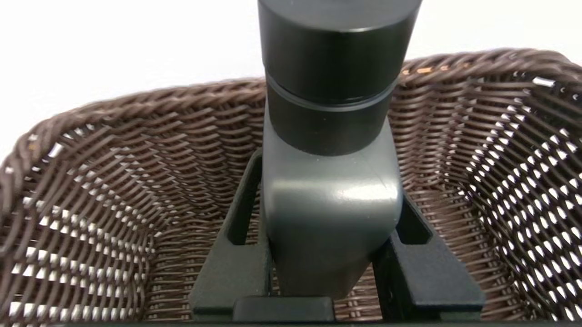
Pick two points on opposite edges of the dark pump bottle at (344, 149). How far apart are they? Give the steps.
Physical span ≈ 3.6 cm
Edges: (263, 149), (394, 149)
Apparent span = 394 − 263 = 131 px
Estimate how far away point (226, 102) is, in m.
0.16
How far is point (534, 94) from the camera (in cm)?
16.1
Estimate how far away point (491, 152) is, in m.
0.19
